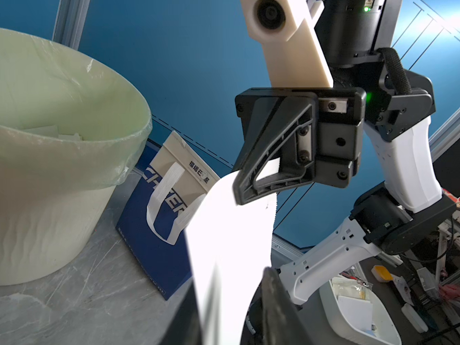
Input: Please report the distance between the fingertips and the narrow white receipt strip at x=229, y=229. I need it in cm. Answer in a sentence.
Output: The distance from the fingertips to the narrow white receipt strip at x=229, y=229 is 2.9cm.
